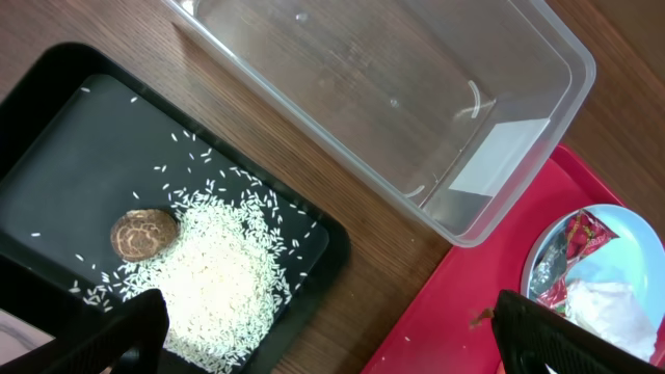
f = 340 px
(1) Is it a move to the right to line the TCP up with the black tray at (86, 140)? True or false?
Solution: False.
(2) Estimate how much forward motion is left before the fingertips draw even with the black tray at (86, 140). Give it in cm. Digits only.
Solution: 19.3
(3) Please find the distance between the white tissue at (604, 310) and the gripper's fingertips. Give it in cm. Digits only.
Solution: 37.2
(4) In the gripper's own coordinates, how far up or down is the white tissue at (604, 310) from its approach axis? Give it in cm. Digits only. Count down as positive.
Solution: 18.4
